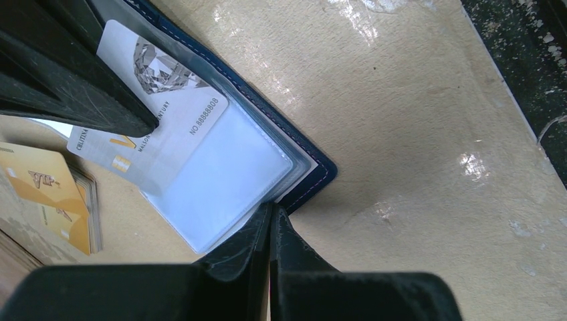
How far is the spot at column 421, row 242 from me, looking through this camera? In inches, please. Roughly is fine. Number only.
5
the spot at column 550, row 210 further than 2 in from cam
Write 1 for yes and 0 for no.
1
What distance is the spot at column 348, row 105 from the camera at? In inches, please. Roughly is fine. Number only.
5
